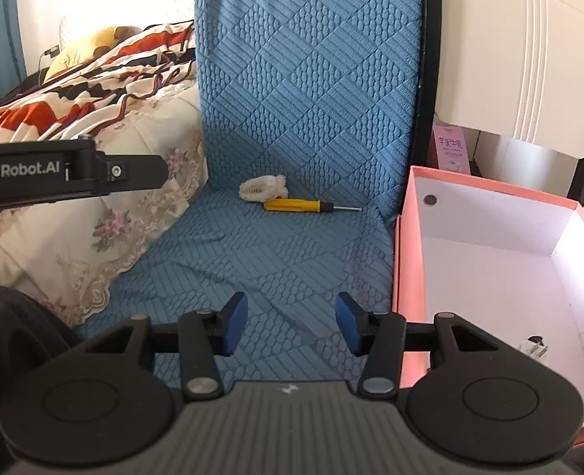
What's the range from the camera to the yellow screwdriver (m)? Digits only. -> 0.464
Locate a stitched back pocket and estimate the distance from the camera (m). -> not found
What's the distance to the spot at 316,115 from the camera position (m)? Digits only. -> 0.404
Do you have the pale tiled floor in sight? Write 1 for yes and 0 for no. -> 0
